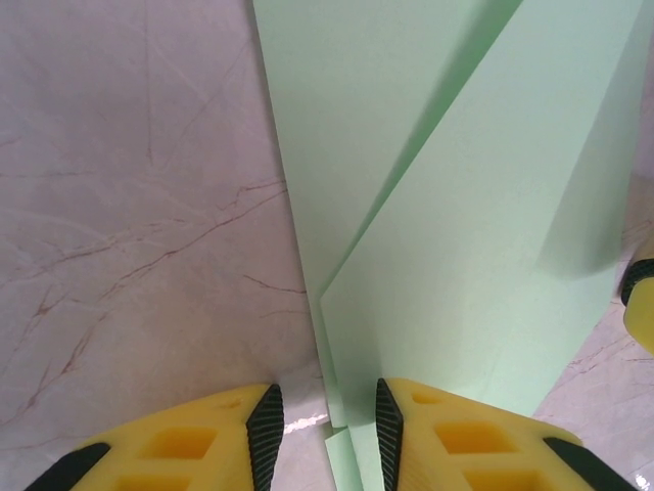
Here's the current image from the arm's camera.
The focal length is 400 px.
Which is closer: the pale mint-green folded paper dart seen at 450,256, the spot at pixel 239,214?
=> The spot at pixel 239,214.
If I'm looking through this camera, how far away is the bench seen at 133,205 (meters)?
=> About 0.067 meters.
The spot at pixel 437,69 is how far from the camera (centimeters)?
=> About 7.8 centimeters.
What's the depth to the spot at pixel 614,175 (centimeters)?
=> About 10.8 centimeters.
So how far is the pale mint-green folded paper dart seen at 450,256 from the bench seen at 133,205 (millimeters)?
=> About 69 millimeters.
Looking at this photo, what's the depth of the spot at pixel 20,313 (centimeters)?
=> About 6.6 centimeters.
